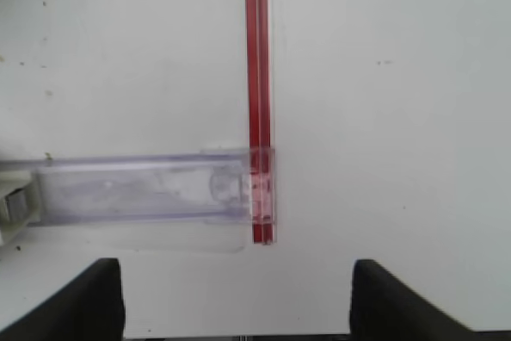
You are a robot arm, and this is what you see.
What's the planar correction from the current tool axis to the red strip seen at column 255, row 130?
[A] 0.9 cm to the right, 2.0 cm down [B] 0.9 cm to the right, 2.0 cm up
B
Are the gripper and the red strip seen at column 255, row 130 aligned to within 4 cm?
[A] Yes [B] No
A
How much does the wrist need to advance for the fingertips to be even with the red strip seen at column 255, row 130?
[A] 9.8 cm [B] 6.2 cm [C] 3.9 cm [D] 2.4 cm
A
